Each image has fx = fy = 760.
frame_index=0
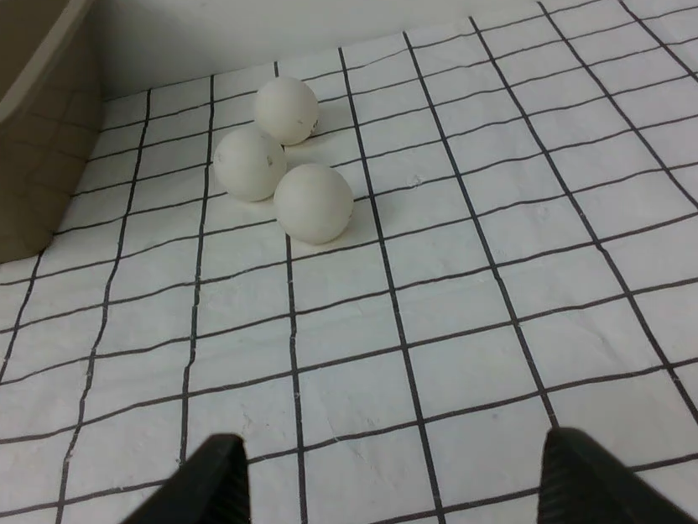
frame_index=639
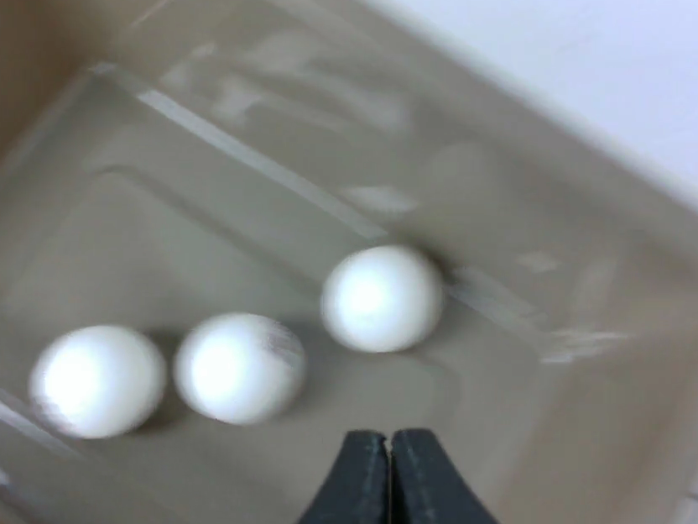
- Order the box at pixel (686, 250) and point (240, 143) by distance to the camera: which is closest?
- Closer: the box at pixel (686, 250)
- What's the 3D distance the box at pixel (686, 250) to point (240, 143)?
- Roughly 17 centimeters.
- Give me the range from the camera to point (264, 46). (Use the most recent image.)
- It's 28 centimeters away.
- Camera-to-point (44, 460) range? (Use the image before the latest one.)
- About 32 centimeters.
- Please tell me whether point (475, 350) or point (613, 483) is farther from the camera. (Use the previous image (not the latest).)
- Point (475, 350) is the farther one.
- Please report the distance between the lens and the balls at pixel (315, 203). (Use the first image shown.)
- 38 centimeters from the camera.
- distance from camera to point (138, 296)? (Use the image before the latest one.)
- Point (138, 296) sits about 40 centimeters away.
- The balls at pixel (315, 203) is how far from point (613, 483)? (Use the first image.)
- Just about 29 centimeters.
